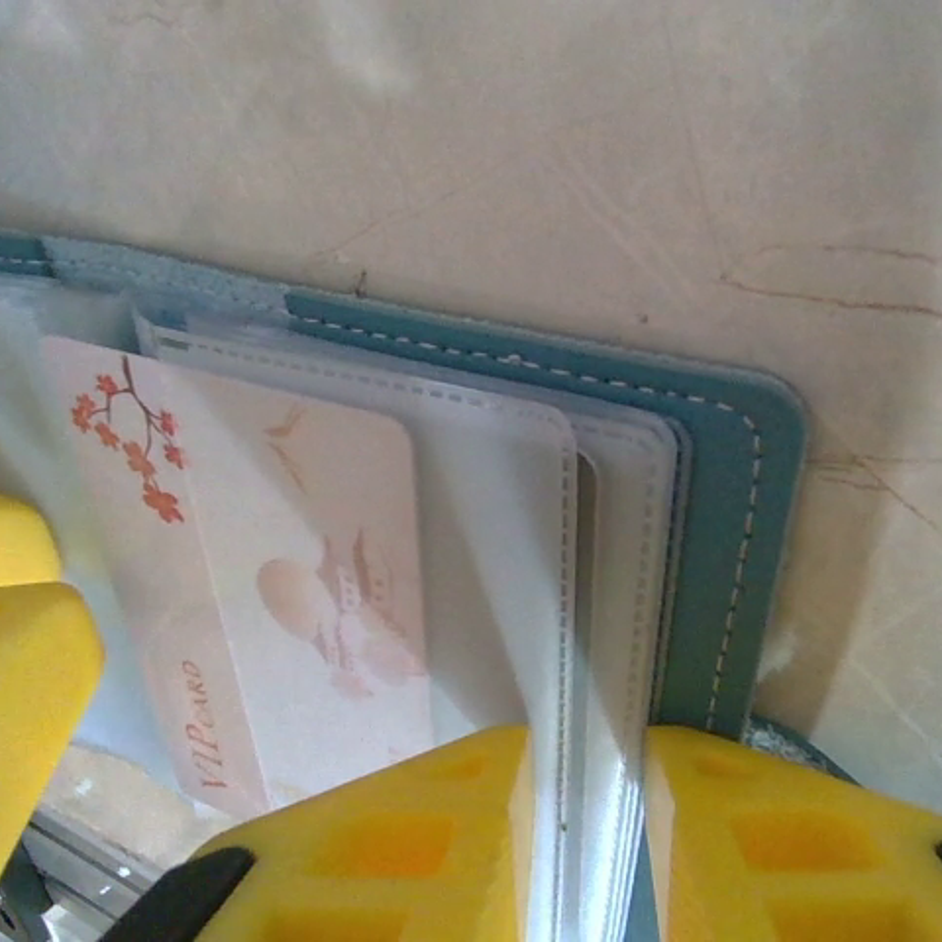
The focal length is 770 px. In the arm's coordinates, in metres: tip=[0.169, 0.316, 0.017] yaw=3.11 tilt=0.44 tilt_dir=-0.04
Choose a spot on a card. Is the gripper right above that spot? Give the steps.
Card: at (177, 570)
Going straight down, the gripper lands at: (589, 764)
Error right in the image ≈ -0.059 m
Error up in the image ≈ 0.015 m
Image right, in the arm's axes = (cos(yaw), sin(yaw)) = (cos(3.11), sin(3.11)) = (-1.000, 0.032)
Image up, in the arm's axes = (-sin(yaw), cos(yaw)) = (-0.032, -1.000)
Move = error right × image right + error up × image up = -0.059 × (-1.000, 0.032) + 0.015 × (-0.032, -1.000) = (0.059, -0.017) m
Target = tip + move = (0.169, 0.316) + (0.059, -0.017) = (0.228, 0.299) m
Length of the move = √(0.059² + (-0.017)²) = 0.061 m
Lined up (within 0.02 m)? 0.061 ≥ 0.02, so no
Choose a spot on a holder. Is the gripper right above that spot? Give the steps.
Holder: at (715, 511)
Going straight down, the gripper lands at: (589, 764)
Error right in the image ≈ 0.012 m
Error up in the image ≈ 0.035 m
Image right, in the arm's axes = (cos(yaw), sin(yaw)) = (cos(3.11), sin(3.11)) = (-1.000, 0.032)
Image up, in the arm's axes = (-sin(yaw), cos(yaw)) = (-0.032, -1.000)
Move = error right × image right + error up × image up = 0.012 × (-1.000, 0.032) + 0.035 × (-0.032, -1.000) = (-0.013, -0.035) m
Target = tip + move = (0.169, 0.316) + (-0.013, -0.035) = (0.156, 0.281) m
Length of the move = √((-0.013)² + (-0.035)²) = 0.037 m
Lined up (within 0.02 m)? 0.037 ≥ 0.02, so no
